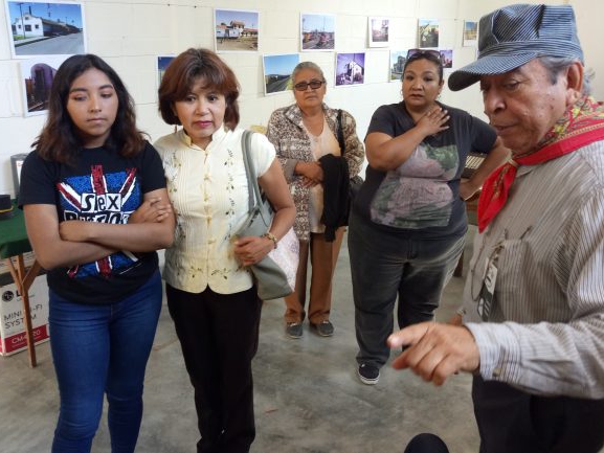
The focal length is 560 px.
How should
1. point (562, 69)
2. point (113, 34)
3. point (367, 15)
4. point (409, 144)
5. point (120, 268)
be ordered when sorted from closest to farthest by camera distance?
1. point (562, 69)
2. point (120, 268)
3. point (409, 144)
4. point (113, 34)
5. point (367, 15)

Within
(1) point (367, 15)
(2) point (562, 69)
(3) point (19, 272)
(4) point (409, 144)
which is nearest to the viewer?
(2) point (562, 69)

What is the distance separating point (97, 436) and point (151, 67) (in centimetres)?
228

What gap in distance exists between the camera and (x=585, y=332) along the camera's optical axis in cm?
84

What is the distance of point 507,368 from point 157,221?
4.00ft

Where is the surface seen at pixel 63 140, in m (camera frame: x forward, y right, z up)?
(1.66, -0.70, 0.25)

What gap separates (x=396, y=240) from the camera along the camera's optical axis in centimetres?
254

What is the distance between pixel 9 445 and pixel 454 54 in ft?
19.1

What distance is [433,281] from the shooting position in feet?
8.76

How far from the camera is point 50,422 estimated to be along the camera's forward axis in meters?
2.54

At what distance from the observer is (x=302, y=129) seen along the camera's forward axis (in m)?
3.06

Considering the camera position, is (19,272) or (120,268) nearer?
(120,268)

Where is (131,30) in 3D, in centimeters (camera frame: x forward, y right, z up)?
(349, -105, 121)

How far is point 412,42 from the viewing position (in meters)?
5.79

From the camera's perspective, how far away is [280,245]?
2.02m

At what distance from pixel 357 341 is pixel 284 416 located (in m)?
0.73

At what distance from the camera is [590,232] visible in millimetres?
921

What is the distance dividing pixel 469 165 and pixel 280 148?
150 cm

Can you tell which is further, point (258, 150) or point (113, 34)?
point (113, 34)

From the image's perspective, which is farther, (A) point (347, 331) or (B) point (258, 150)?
(A) point (347, 331)

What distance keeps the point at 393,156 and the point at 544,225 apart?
1.32m

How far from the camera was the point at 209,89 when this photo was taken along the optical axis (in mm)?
1795

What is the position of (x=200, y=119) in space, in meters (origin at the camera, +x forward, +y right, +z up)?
(1.79, -0.32, 0.34)
